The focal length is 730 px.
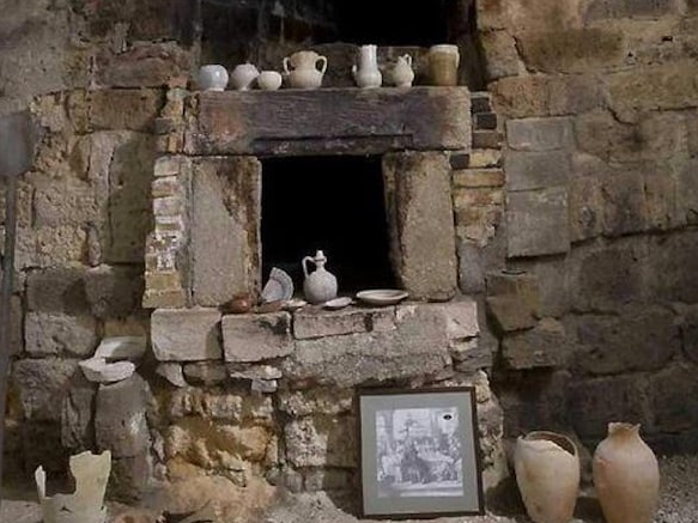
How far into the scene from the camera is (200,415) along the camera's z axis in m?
2.40

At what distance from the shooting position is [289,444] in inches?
93.7

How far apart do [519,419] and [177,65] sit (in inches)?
68.9

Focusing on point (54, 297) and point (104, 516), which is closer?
point (104, 516)

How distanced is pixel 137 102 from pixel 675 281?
6.57 ft

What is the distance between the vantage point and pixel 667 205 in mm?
2544

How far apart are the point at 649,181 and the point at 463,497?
1.26 metres

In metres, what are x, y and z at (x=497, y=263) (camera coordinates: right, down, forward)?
(0.51, 0.01, 2.51)

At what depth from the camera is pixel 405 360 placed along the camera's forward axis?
234 cm

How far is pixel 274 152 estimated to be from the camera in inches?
95.0

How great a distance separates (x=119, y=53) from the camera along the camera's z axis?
258 cm

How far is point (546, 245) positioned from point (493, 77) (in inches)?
24.6

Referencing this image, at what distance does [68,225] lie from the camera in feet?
8.49

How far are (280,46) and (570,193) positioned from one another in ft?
4.85

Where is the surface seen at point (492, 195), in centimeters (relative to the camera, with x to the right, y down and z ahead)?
(49, -22, 247)

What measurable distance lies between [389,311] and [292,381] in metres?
0.38

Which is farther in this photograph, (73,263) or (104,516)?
(73,263)

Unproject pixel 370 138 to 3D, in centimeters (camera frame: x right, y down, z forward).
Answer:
(7, -41, 242)

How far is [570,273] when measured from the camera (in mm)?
2574

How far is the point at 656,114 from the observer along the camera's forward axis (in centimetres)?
256
